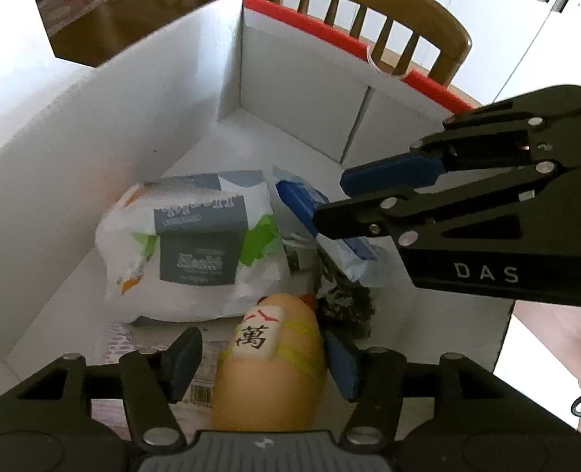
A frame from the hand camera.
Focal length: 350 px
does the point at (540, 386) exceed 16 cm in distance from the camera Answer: Yep.
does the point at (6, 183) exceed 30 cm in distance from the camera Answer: Nope.
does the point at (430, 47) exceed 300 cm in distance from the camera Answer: Nope.
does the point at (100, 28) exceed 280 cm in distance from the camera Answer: Nope.
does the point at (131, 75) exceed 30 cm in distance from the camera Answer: Nope.
